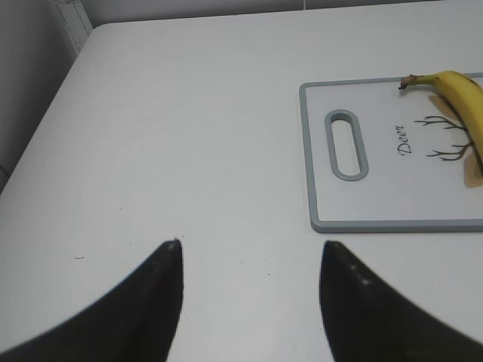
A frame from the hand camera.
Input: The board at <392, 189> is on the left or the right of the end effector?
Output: right
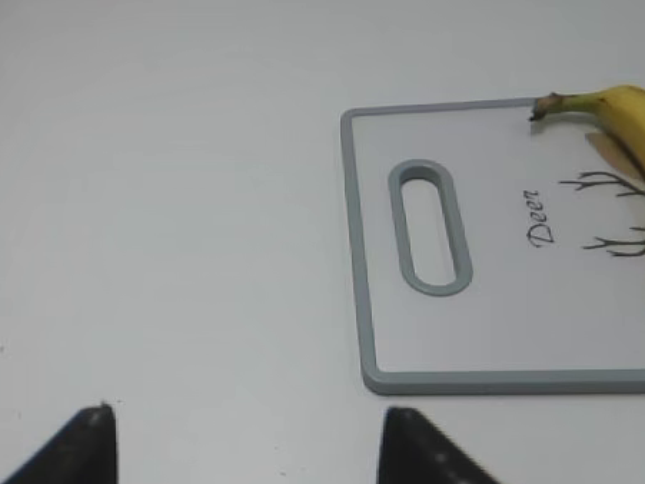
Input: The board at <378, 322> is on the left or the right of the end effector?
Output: right
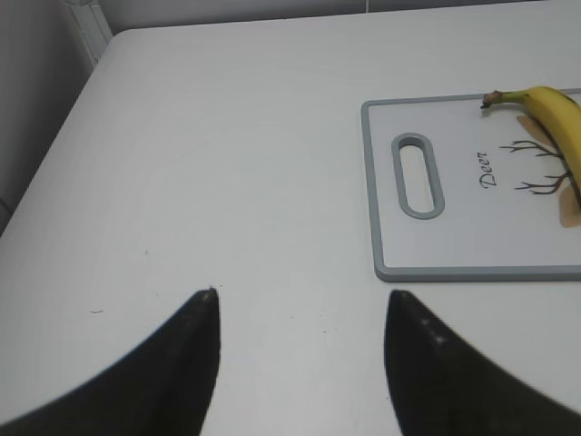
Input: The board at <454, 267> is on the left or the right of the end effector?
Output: right
